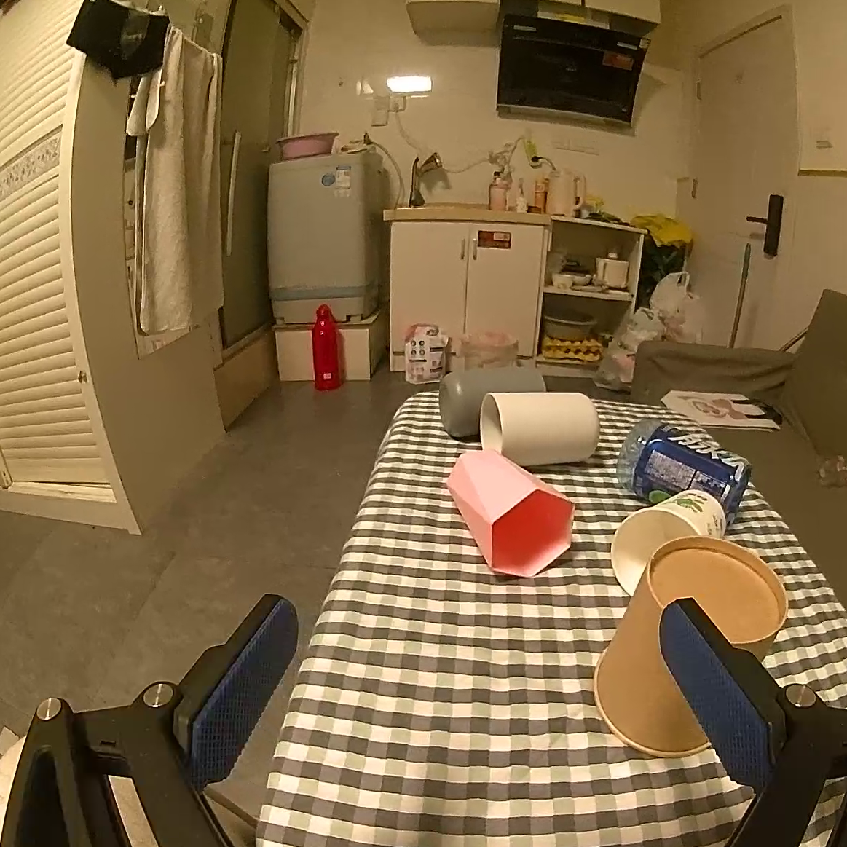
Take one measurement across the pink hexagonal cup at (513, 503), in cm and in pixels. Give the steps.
True span ≈ 5.8 cm
Edges: (481, 551), (532, 475)
Span in pixels = √((532 - 481)² + (551 - 475)²) = 92 px
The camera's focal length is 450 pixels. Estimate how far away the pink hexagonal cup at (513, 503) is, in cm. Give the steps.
Depth = focal length × true span / span in pixels = 450 × 5.8 / 92 = 28.4 cm
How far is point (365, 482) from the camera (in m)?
1.30
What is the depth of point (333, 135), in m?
1.54
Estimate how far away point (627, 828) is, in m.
0.15
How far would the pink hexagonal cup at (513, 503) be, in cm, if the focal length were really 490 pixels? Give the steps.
Depth = focal length × true span / span in pixels = 490 × 5.8 / 92 = 30.9 cm
